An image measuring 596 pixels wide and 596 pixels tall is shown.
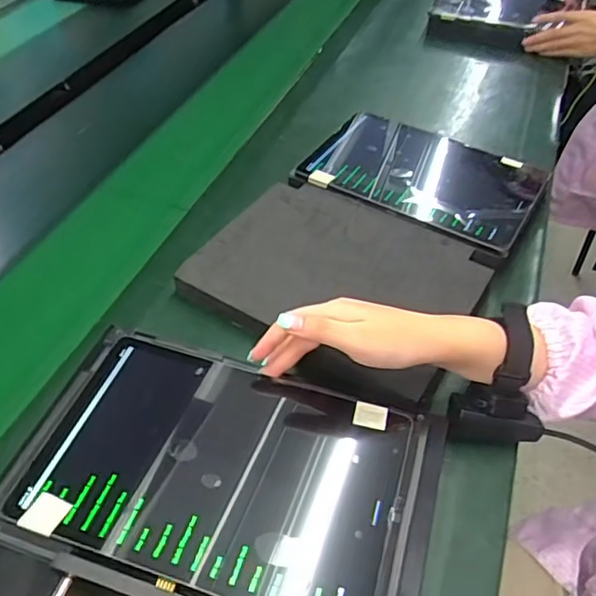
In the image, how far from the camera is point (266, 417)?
0.45 m

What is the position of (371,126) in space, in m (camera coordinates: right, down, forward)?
(0.096, -0.224, 0.757)

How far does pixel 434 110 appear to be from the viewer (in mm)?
879

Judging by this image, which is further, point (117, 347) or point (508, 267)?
point (508, 267)

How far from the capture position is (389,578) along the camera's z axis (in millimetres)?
372

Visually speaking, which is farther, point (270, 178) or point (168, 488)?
point (270, 178)

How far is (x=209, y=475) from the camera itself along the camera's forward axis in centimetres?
41.6

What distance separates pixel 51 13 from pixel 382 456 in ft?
3.82

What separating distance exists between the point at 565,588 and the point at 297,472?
29.5cm

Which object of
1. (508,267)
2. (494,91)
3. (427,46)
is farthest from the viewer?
(427,46)

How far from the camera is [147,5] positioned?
1.20 metres

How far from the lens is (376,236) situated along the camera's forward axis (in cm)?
61.8

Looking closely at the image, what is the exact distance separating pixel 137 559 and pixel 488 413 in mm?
278

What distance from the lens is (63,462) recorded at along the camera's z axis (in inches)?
16.42

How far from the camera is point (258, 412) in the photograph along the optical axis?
0.45 metres

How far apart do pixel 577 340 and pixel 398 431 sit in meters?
0.15

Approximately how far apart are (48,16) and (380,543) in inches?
47.62

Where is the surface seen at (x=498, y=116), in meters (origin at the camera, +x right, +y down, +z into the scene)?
(0.312, -0.283, 0.904)

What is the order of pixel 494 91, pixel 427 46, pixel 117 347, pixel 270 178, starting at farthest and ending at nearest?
1. pixel 427 46
2. pixel 494 91
3. pixel 270 178
4. pixel 117 347

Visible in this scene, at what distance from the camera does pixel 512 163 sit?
723 millimetres

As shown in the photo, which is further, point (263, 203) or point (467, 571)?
point (263, 203)

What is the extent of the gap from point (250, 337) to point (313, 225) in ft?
0.52

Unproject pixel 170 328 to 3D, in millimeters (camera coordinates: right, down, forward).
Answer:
(-124, 29, 565)
